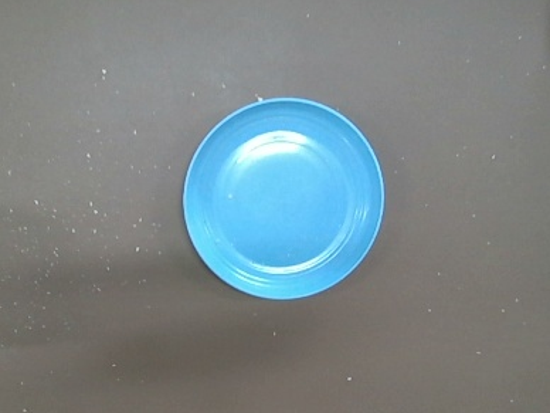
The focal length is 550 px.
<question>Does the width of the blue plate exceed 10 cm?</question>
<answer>Yes.</answer>
